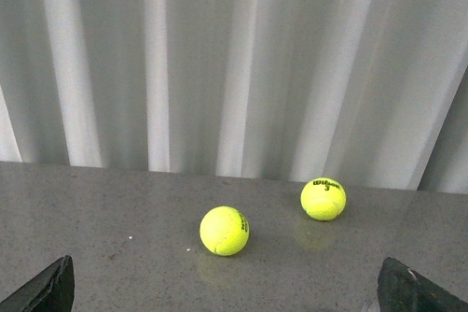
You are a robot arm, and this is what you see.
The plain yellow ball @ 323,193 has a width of 70 mm.
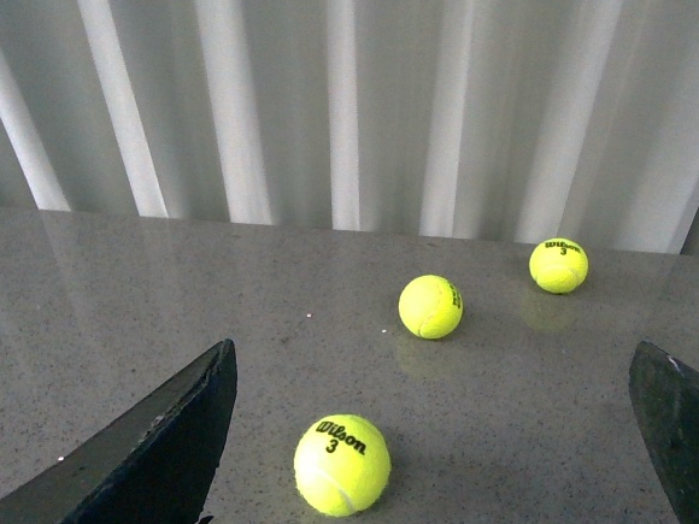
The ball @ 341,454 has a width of 67 mm.
